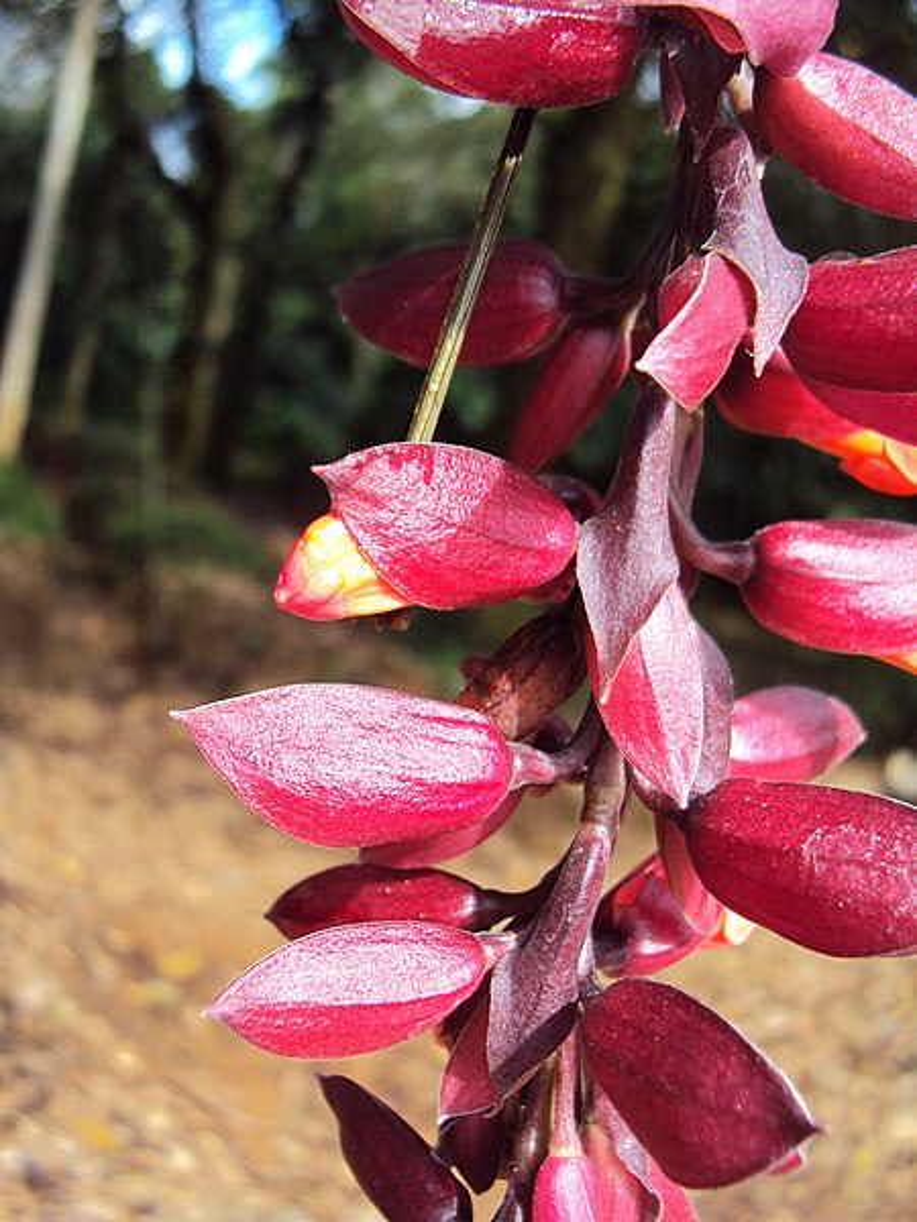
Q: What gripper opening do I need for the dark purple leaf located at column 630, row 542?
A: About 8 mm, judging by the image.
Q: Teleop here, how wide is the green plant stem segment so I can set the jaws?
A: 2 mm, roughly.
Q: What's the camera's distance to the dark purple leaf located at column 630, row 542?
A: I'd estimate 166 mm.
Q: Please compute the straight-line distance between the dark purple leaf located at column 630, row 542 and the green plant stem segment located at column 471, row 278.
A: Best guess: 26 mm.
